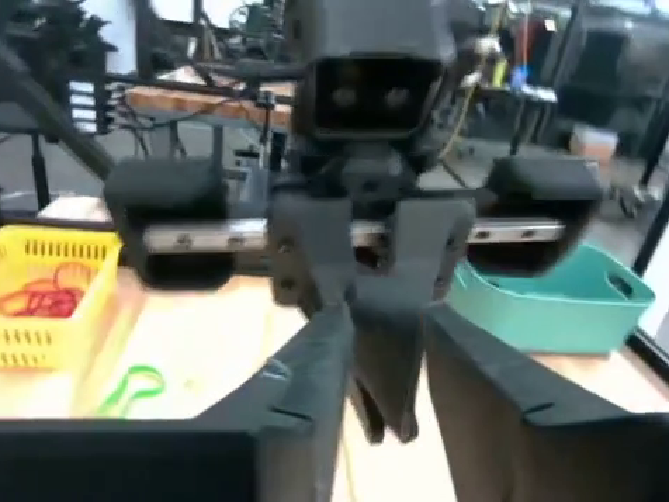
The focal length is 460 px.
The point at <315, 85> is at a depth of 15.3 cm.
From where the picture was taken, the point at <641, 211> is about 361.8 cm away.
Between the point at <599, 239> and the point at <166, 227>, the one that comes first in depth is the point at <166, 227>.
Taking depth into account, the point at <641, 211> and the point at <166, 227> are 430.4 cm apart.
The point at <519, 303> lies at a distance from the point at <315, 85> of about 35.2 cm.
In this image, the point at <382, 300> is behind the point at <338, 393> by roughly 7.5 cm.
